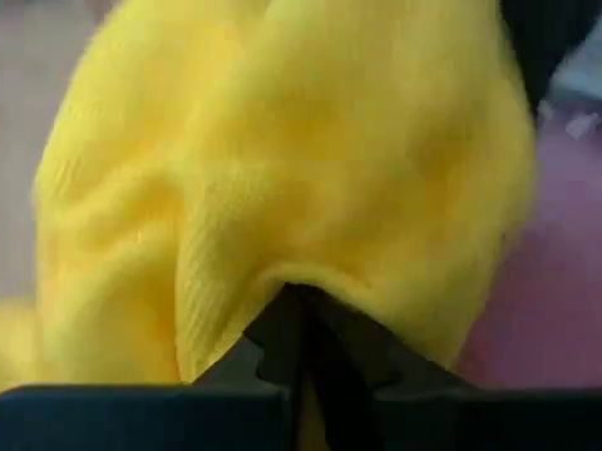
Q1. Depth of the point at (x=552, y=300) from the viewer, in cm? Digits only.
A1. 21.2

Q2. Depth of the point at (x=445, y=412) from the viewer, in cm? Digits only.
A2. 4.0

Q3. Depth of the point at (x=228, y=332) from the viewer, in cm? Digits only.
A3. 9.3

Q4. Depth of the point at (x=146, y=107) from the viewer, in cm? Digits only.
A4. 11.1

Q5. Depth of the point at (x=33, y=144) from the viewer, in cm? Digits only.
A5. 18.8

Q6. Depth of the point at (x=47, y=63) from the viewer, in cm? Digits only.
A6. 23.5

